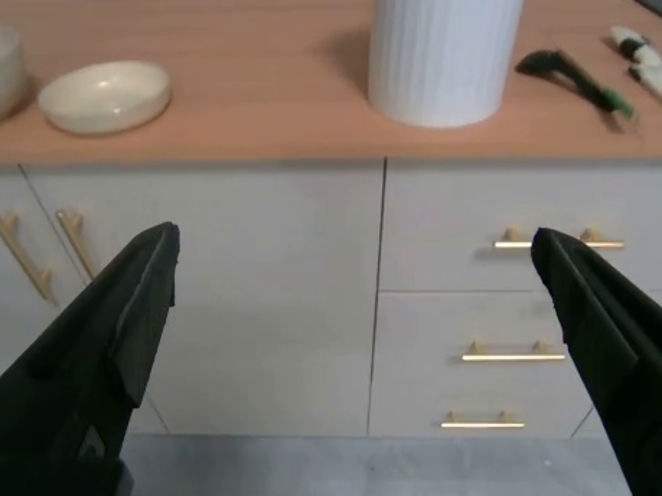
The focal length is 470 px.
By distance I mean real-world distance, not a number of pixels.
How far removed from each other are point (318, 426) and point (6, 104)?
651 mm

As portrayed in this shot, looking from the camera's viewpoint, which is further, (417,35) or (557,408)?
(557,408)

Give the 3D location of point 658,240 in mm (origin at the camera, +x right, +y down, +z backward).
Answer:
(348, -8, -506)

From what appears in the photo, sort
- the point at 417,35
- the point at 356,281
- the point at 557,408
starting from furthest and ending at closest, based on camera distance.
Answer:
the point at 557,408 > the point at 356,281 > the point at 417,35

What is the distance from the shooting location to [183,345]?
0.663 m

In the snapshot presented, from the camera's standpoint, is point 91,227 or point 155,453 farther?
point 155,453

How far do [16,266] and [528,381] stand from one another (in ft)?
2.323

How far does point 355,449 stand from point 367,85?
708 mm

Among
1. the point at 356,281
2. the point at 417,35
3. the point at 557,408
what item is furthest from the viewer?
the point at 557,408

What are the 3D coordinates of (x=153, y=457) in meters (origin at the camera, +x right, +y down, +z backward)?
(-0.355, 0.421, -0.939)

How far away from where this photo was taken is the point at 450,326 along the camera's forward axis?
0.613 meters

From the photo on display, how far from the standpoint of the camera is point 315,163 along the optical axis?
1.450 feet

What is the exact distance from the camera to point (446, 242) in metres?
0.510

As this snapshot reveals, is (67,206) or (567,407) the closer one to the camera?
(67,206)

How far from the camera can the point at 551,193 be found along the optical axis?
0.462 m

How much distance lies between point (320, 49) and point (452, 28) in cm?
23.4

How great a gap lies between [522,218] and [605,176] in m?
0.081

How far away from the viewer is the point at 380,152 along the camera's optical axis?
418 mm

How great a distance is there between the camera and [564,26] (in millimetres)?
604

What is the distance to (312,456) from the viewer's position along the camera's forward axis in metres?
0.915

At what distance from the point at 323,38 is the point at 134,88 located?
9.69 inches

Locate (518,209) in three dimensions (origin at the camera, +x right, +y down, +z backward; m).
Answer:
(0.187, -0.038, -0.476)

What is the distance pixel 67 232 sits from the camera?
1.634ft
